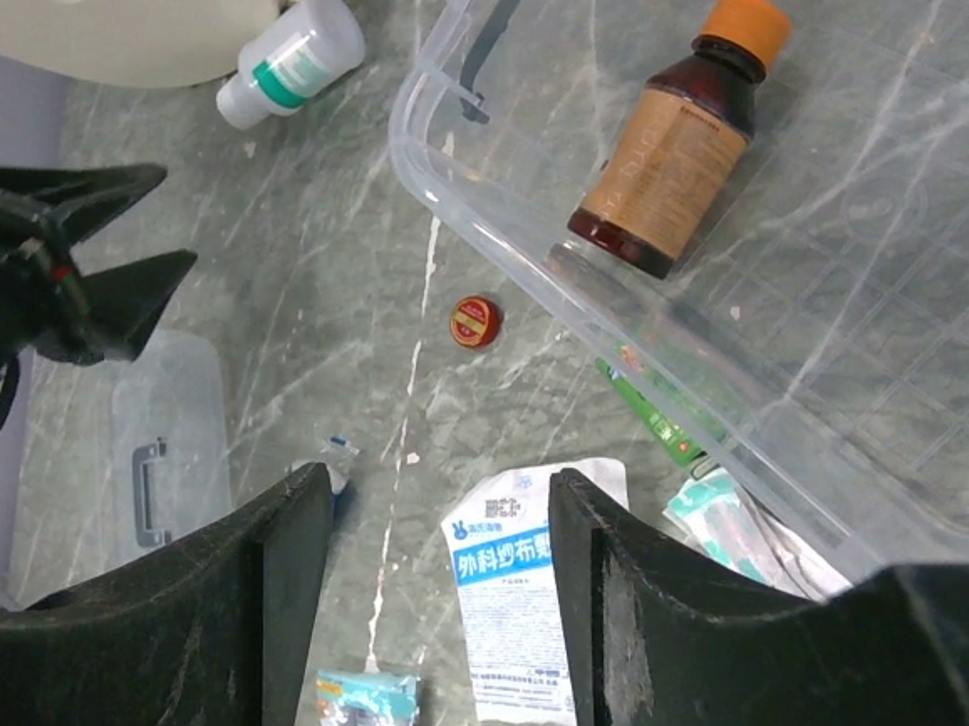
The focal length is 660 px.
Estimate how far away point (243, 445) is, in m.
0.444
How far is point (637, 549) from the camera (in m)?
0.092
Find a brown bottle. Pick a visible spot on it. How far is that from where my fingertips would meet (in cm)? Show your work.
Where the fingertips would meet: at (451, 472), depth ≈ 14.9 cm
Brown bottle: at (689, 129), depth ≈ 23.0 cm
Forward = object depth - fingertip depth = 23.0 - 14.9 = 8.1 cm
Right of the fingertips ≈ 8.2 cm
Down from the fingertips ≈ -11.1 cm
Distance = √(forward² + right² + down²) = √(8.1² + 8.2² + (-11.1)²) = 16.0 cm
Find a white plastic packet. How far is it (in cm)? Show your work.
Position in the image: (495, 532)
Edges: (529, 469), (565, 724)
Span in pixels = √((565 - 529)² + (724 - 469)²) = 258 px
Actual span ≈ 10.9 cm
Distance = focal length × actual span / span in pixels = 660 × 10.9 / 258 = 27.9 cm
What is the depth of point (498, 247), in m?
0.181
